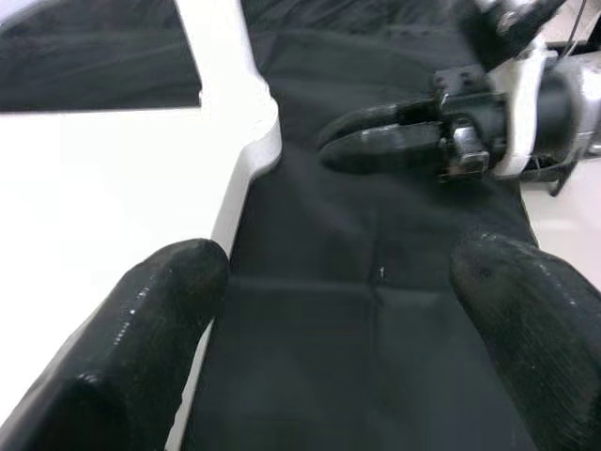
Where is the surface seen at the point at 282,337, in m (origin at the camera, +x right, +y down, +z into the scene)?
(-0.012, 0.060, 0.207)

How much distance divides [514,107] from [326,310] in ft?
0.481

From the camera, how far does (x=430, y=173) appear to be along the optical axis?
0.849 feet

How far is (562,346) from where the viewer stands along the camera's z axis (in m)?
0.062

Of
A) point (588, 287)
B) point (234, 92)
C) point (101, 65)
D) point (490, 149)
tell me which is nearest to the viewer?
point (588, 287)

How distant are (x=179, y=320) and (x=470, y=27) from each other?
0.204m

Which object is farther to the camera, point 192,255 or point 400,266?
point 400,266

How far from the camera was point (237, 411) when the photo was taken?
0.610 ft

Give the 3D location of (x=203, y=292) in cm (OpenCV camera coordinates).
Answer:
(-2.2, 1.5, 8.4)

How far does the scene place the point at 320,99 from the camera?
334 mm

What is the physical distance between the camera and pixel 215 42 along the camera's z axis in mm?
257

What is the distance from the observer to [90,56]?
1.336 ft

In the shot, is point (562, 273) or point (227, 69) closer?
point (562, 273)

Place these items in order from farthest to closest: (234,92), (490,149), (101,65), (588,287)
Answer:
(101,65)
(234,92)
(490,149)
(588,287)

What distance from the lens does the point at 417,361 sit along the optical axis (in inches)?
7.45

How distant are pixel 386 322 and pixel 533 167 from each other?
0.142 metres

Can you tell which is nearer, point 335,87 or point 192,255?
point 192,255

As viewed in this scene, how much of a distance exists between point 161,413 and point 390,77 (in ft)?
1.104

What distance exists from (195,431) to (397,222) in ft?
0.525

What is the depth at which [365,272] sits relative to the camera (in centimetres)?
22.3

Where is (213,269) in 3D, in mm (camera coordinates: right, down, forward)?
(-21, 10, 91)

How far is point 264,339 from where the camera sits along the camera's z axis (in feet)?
0.679
